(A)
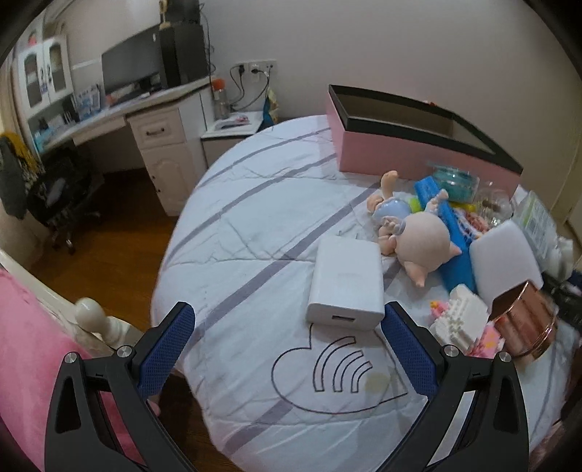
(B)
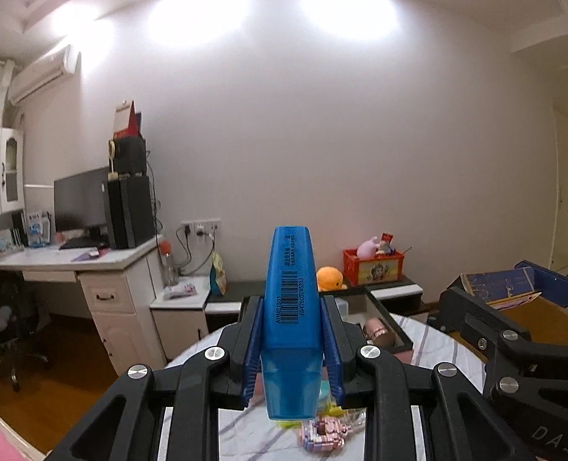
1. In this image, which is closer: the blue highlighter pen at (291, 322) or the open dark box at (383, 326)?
The blue highlighter pen
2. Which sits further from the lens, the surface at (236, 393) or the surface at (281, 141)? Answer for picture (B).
The surface at (281, 141)
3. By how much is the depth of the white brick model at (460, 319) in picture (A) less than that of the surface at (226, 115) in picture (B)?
1.300m
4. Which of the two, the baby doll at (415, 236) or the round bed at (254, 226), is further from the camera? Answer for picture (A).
The round bed
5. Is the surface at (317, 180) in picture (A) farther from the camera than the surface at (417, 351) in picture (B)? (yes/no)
No
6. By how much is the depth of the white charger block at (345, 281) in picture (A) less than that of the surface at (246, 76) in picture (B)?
1.240m
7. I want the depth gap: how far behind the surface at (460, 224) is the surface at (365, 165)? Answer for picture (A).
0.074m
